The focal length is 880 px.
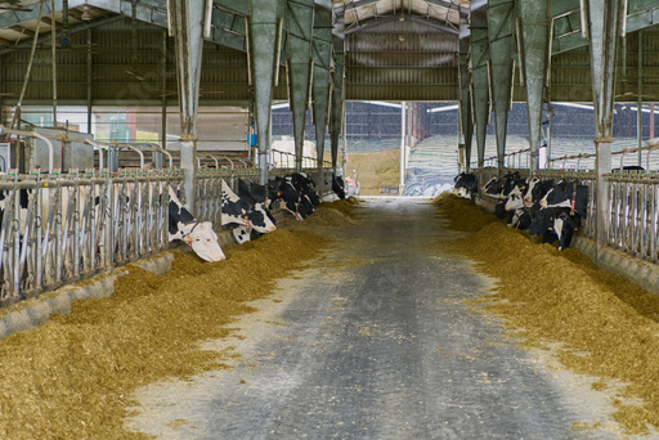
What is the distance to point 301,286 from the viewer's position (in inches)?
453

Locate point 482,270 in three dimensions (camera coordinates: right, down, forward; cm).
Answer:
(228, 76, 1300)

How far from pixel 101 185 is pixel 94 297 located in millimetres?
1721

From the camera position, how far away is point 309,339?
7.98 meters

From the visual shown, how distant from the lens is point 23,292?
7.83m

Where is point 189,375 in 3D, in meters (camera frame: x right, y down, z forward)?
(-1.02, 1.13, 6.61)

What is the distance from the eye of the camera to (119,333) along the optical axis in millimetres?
7096

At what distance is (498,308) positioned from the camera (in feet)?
31.2

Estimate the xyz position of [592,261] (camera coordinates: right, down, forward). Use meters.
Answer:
(3.96, 0.63, 12.97)

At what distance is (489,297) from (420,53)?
34.6 meters

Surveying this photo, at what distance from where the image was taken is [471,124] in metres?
41.3

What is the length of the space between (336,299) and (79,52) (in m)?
32.6

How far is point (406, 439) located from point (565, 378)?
1.82 meters

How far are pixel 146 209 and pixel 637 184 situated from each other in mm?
6568

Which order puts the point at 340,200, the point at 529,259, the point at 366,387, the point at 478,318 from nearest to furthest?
the point at 366,387 → the point at 478,318 → the point at 529,259 → the point at 340,200

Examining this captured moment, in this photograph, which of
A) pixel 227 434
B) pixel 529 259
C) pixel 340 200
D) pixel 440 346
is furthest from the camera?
pixel 340 200

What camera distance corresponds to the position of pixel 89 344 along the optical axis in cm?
647

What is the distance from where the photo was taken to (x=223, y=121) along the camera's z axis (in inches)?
1753

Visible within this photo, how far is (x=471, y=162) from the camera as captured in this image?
151 feet

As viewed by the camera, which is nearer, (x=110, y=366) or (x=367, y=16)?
(x=110, y=366)

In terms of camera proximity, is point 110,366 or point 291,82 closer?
point 110,366

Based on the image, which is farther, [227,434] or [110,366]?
[110,366]

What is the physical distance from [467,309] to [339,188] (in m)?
26.7
